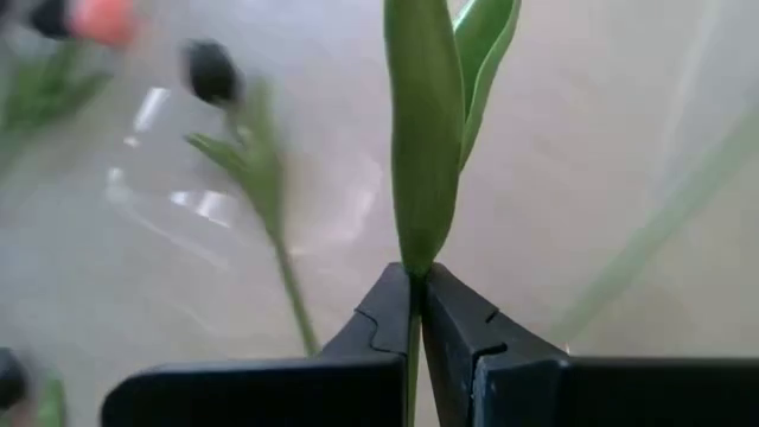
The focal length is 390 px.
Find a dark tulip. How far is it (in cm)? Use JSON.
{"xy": [209, 67], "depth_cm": 26.5}
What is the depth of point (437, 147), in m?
0.09
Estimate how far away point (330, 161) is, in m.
0.25
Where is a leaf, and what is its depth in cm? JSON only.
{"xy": [420, 46], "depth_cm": 8.4}
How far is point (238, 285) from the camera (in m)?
0.25
